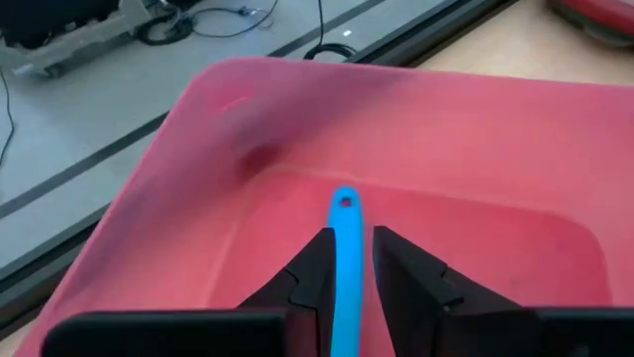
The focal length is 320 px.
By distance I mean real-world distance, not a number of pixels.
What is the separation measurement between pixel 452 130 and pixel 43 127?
194.0cm

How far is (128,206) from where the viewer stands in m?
0.10

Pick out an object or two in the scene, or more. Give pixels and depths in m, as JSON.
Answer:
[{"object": "blue utensil", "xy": [345, 214], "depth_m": 0.150}]

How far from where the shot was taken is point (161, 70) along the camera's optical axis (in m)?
1.63

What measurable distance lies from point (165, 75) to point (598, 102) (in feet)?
5.88

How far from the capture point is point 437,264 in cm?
7.5

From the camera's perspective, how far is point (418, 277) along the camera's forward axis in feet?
0.23

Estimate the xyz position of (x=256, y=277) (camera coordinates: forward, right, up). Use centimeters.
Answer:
(14.8, -2.8, -4.6)

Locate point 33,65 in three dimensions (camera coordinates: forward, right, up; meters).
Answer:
(1.637, -1.433, 0.572)

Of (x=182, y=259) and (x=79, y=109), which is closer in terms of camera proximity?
(x=182, y=259)

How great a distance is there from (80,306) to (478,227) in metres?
0.16

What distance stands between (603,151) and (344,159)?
0.11 meters

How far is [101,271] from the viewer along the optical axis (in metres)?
0.10

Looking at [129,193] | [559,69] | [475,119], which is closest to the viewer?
[129,193]

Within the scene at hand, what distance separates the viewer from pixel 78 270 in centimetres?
9.2

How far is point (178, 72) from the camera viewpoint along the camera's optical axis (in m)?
1.61

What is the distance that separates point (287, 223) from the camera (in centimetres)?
16.0

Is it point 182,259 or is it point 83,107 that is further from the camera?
point 83,107
